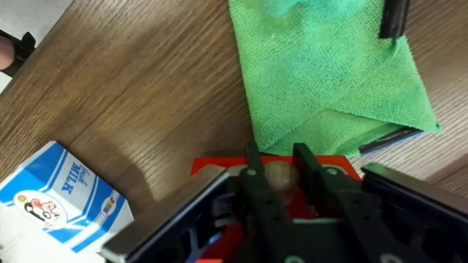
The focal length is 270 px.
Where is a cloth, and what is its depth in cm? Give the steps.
Position in the image: (335, 91)
Endpoints: (245, 87), (411, 54)
Size in the image = √((411 - 245)² + (87 - 54)²) = 169 px
Physical size ≈ 11.1 cm
Distance from the camera = focal length × physical size / size in the image = 270 × 11.1 / 169 = 17.7 cm
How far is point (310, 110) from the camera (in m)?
0.200
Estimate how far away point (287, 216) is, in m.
0.090
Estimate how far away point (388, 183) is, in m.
0.112
